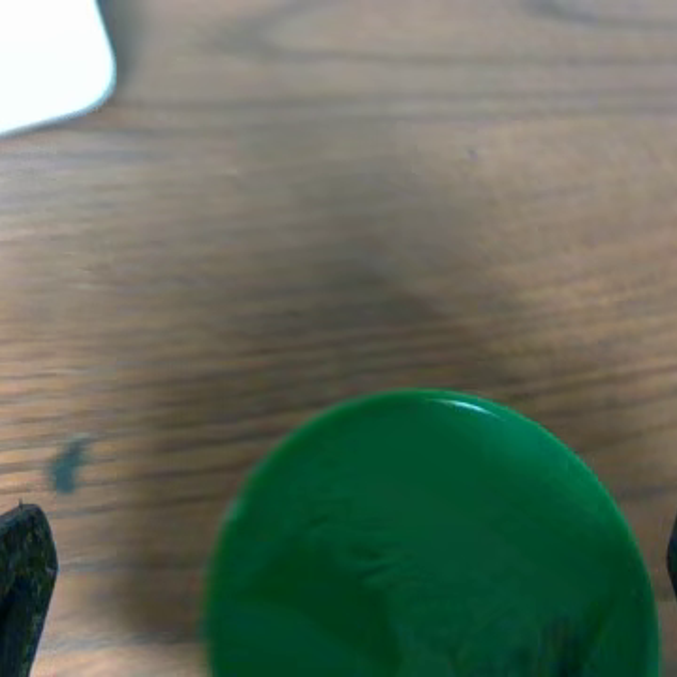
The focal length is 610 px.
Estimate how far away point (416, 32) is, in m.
0.26
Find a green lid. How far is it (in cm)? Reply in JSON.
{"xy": [425, 553], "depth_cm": 8.8}
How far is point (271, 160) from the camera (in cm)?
22.2
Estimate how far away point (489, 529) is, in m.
0.09
